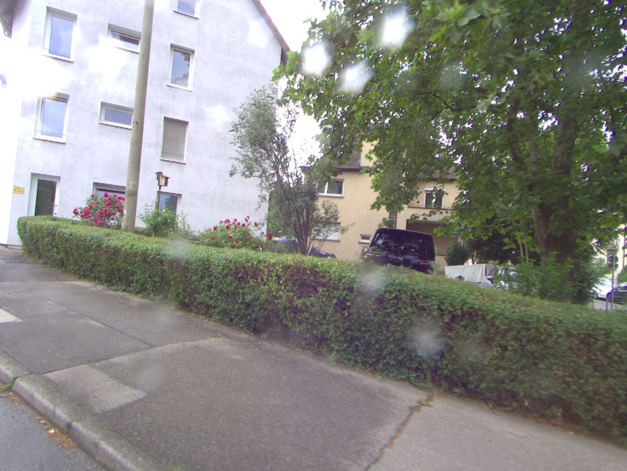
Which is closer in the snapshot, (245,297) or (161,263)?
(245,297)

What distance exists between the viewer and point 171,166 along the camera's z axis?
1449 cm

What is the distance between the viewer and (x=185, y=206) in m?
14.7

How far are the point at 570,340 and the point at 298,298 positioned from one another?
2700mm

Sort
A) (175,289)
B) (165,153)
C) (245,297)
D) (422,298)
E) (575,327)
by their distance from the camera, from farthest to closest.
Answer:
(165,153), (175,289), (245,297), (422,298), (575,327)

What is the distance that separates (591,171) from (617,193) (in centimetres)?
72

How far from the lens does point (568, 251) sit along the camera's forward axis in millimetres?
8316

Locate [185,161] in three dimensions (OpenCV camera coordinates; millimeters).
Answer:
(-4920, -2737, 14768)

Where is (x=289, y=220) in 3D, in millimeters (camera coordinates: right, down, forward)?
(-453, -274, 7301)

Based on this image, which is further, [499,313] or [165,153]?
[165,153]

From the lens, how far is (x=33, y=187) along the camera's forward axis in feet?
42.0

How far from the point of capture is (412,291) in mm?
3862

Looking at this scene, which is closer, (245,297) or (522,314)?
(522,314)

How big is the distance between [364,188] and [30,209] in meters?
19.8

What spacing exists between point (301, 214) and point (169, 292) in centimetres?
267

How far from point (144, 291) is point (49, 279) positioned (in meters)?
2.55

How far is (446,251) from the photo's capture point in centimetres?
2445

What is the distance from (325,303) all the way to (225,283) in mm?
1705

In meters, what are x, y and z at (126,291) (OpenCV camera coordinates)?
(-3.52, 1.00, 7.10)

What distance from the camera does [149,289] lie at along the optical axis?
6.66m

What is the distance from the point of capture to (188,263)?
5.85 metres

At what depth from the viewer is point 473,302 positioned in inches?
142

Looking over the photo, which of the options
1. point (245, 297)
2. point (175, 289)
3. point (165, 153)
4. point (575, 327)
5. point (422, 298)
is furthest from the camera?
point (165, 153)
